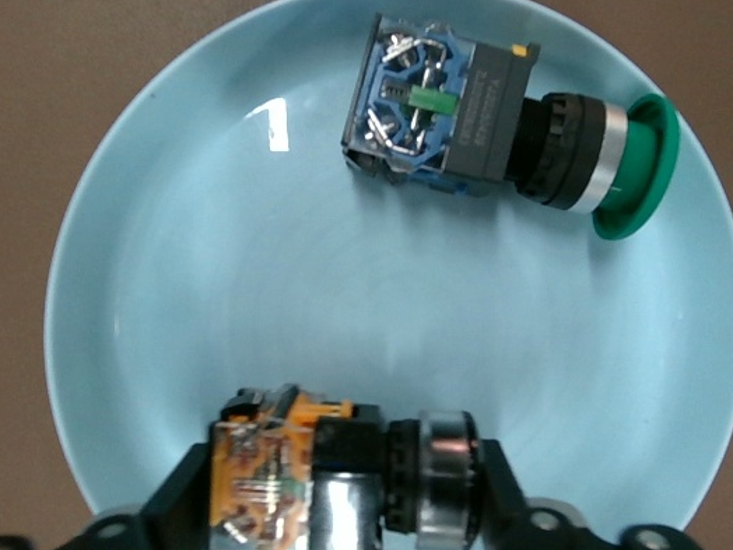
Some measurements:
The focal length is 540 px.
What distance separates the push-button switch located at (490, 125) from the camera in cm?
Maybe 12.6 centimeters.
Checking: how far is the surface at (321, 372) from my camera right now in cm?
I'd estimate 15.7 centimeters.
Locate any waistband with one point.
No waistband in view, so I can't say.
